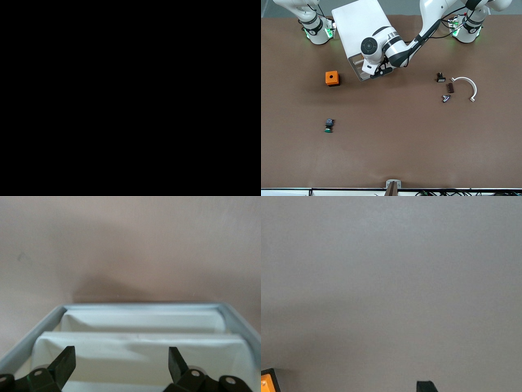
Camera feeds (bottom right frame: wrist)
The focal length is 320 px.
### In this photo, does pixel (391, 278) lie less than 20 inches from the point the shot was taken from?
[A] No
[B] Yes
[A] No

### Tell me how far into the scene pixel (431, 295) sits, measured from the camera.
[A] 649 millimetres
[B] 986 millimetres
[A] 649 millimetres

